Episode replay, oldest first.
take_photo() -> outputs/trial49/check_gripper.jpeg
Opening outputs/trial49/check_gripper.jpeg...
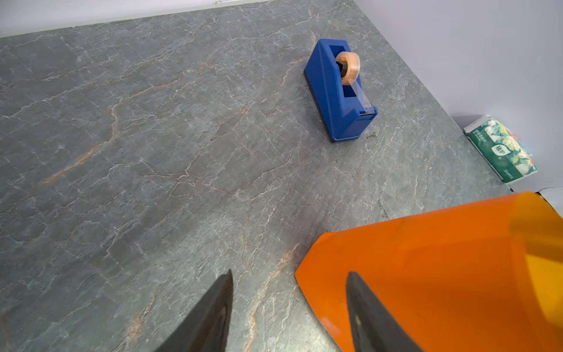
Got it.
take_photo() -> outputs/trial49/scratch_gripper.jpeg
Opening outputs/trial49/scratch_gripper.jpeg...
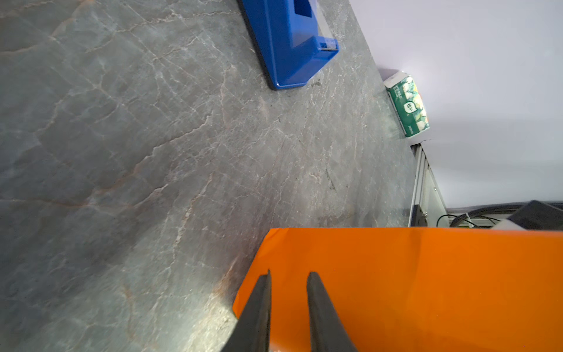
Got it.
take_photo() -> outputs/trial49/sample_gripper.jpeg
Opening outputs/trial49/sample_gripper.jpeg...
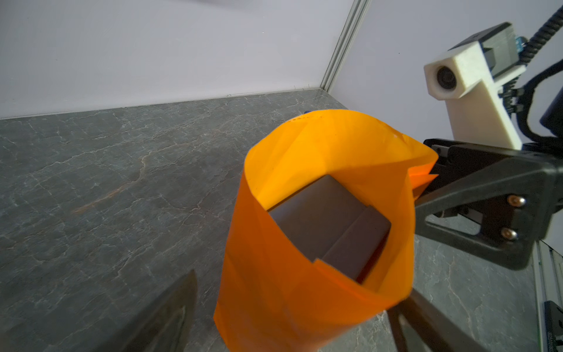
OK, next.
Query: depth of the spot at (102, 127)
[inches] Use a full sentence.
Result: Measured from the camera, the spot at (102, 127) is 12.9 in away.
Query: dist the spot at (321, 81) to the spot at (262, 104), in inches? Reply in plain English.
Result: Straight-line distance, the spot at (321, 81) to the spot at (262, 104): 14.1 in.
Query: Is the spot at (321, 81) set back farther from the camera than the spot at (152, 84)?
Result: yes
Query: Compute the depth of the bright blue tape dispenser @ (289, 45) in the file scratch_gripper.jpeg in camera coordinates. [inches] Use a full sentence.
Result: From where the picture was taken, the bright blue tape dispenser @ (289, 45) in the file scratch_gripper.jpeg is about 7.7 in away.
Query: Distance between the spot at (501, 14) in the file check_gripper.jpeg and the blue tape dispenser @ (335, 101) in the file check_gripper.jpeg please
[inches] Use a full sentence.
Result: The segment joining the spot at (501, 14) in the file check_gripper.jpeg and the blue tape dispenser @ (335, 101) in the file check_gripper.jpeg has a length of 17.1 in.
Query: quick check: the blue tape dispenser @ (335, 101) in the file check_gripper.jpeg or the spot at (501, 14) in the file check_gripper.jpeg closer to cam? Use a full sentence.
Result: Of the blue tape dispenser @ (335, 101) in the file check_gripper.jpeg and the spot at (501, 14) in the file check_gripper.jpeg, nearest the camera position is the blue tape dispenser @ (335, 101) in the file check_gripper.jpeg.
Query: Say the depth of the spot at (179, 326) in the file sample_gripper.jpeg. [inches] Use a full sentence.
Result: Measured from the camera, the spot at (179, 326) in the file sample_gripper.jpeg is 3.3 in away.
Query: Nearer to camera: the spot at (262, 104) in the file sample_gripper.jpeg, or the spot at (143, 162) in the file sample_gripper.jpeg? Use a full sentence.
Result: Weighing the spot at (262, 104) in the file sample_gripper.jpeg against the spot at (143, 162) in the file sample_gripper.jpeg for camera distance, the nearer is the spot at (143, 162) in the file sample_gripper.jpeg.
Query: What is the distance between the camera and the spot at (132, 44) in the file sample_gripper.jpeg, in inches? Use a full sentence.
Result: The depth at the spot at (132, 44) in the file sample_gripper.jpeg is 13.7 in.
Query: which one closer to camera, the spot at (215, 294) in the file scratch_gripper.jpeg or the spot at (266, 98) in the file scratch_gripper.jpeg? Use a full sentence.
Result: Depth-wise, of the spot at (215, 294) in the file scratch_gripper.jpeg and the spot at (266, 98) in the file scratch_gripper.jpeg, the nearer is the spot at (215, 294) in the file scratch_gripper.jpeg.
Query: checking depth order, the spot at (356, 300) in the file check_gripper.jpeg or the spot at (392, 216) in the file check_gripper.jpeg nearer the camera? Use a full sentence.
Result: Looking at the spot at (356, 300) in the file check_gripper.jpeg and the spot at (392, 216) in the file check_gripper.jpeg, the camera sits closer to the spot at (356, 300) in the file check_gripper.jpeg.
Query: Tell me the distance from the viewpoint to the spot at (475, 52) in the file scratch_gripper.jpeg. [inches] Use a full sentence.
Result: The camera sees the spot at (475, 52) in the file scratch_gripper.jpeg at a depth of 17.2 in.
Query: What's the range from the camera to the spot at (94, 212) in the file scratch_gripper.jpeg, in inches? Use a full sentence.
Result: The z-distance from the camera to the spot at (94, 212) in the file scratch_gripper.jpeg is 4.6 in.
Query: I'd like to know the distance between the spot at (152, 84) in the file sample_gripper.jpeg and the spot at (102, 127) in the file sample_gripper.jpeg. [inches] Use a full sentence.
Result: The spot at (152, 84) in the file sample_gripper.jpeg and the spot at (102, 127) in the file sample_gripper.jpeg sit about 4.9 in from each other.
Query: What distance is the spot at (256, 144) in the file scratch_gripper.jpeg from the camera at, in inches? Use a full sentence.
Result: The z-distance from the camera to the spot at (256, 144) in the file scratch_gripper.jpeg is 7.9 in.
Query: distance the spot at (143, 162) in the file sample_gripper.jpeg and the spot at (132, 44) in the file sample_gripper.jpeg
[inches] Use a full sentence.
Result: Measured in 3D, the distance from the spot at (143, 162) in the file sample_gripper.jpeg to the spot at (132, 44) in the file sample_gripper.jpeg is 8.1 in.
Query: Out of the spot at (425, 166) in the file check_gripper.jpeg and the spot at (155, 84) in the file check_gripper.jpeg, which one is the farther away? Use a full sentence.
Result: Looking at the spot at (425, 166) in the file check_gripper.jpeg and the spot at (155, 84) in the file check_gripper.jpeg, the one further back is the spot at (425, 166) in the file check_gripper.jpeg.
